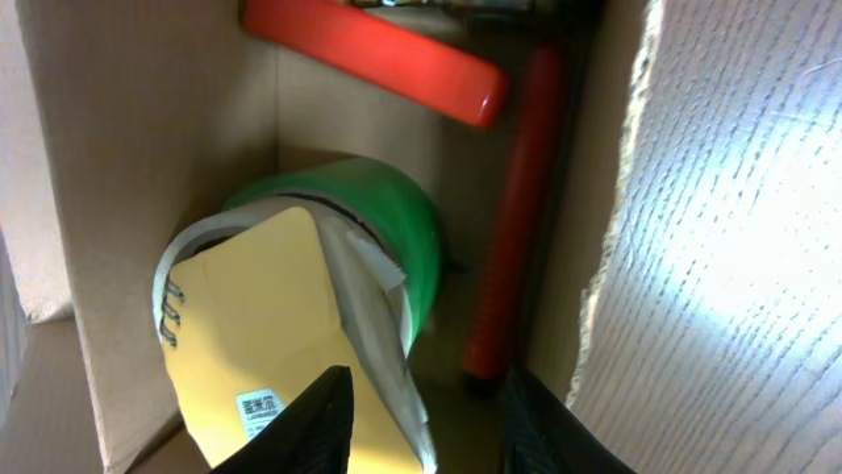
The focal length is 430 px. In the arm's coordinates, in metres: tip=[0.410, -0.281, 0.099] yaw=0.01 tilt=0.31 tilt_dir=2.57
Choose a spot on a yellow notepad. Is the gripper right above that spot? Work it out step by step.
Yellow notepad: pixel (261, 337)
Spot straight below the gripper: (484, 247)
Offset right in the image ≈ -0.051 m
Offset up in the image ≈ -0.002 m
Image right, in the arm's axes = (cos(yaw), sin(yaw)) = (cos(0.01), sin(0.01)) = (1.000, 0.010)
Image up, in the arm's axes = (-sin(yaw), cos(yaw)) = (-0.010, 1.000)
Move = offset right × image right + offset up × image up = -0.051 × (1.000, 0.010) + (-0.002) × (-0.010, 1.000) = (-0.051, -0.003) m
Target = tip + move = (0.410, -0.281) + (-0.051, -0.003) = (0.359, -0.284) m
Length of the move = √((-0.051)² + (-0.003)²) = 0.051 m
Lined up (within 0.02 m)? 0.051 ≥ 0.02, so no
